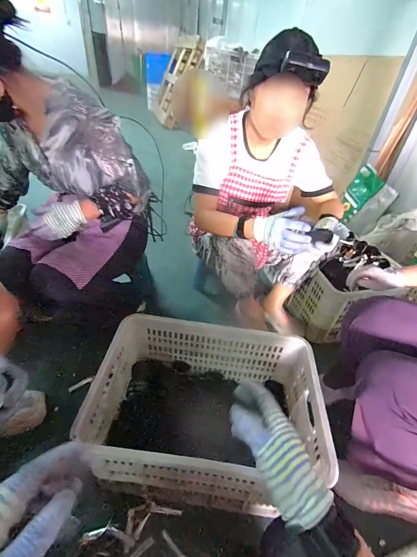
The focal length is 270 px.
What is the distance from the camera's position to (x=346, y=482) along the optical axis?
0.766 meters

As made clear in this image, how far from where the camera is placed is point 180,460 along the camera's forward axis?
0.590 metres

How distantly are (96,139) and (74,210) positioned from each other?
0.684 ft

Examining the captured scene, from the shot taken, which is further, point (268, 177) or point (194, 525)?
point (268, 177)

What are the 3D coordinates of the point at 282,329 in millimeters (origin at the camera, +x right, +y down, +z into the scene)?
(302, 207, 1122)

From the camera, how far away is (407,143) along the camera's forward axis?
1540mm

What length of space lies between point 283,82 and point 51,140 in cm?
66.8

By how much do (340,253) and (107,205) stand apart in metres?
1.002

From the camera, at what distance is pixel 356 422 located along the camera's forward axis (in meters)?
0.620

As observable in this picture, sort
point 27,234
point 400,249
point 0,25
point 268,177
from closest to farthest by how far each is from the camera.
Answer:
point 0,25 < point 27,234 < point 268,177 < point 400,249

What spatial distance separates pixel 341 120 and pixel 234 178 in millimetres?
1490

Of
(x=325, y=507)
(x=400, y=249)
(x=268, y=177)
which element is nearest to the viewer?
(x=325, y=507)

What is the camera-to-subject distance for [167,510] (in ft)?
2.178

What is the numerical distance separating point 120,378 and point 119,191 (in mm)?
547

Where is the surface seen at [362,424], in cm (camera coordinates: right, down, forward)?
(34.2, 32.4, 60.7)

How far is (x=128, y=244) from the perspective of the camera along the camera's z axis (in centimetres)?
107.1

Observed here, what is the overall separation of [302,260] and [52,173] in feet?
2.866

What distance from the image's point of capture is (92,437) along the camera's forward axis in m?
0.636

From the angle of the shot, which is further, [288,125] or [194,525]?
[288,125]

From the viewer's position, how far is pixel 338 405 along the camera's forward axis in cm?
91.7

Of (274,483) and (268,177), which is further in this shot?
(268,177)

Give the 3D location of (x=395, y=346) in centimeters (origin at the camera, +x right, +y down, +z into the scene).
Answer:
(51.5, 18.8, 75.4)

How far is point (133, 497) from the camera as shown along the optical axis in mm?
669
